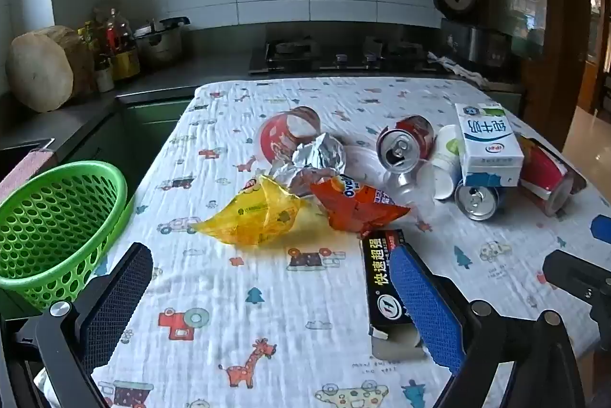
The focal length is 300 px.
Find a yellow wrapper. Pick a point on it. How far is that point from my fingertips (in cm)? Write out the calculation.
Where the fingertips would meet: pixel (270, 239), depth: about 13.1 cm
Yellow wrapper: pixel (254, 219), depth: about 27.1 cm
Forward = object depth - fingertip depth = 27.1 - 13.1 = 14.0 cm
Right of the fingertips: about -1.6 cm
Down from the fingertips: about 1.8 cm
Total distance = sqrt(forward^2 + right^2 + down^2) = sqrt(14.0^2 + (-1.6)^2 + 1.8^2) = 14.2 cm
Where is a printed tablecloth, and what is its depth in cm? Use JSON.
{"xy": [268, 298], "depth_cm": 23.9}
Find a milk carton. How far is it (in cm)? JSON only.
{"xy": [488, 145], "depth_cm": 23.5}
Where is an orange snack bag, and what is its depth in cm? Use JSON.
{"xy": [357, 205], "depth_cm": 24.1}
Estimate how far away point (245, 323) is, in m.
0.219
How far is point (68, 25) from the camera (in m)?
0.859
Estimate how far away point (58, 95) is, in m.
0.787
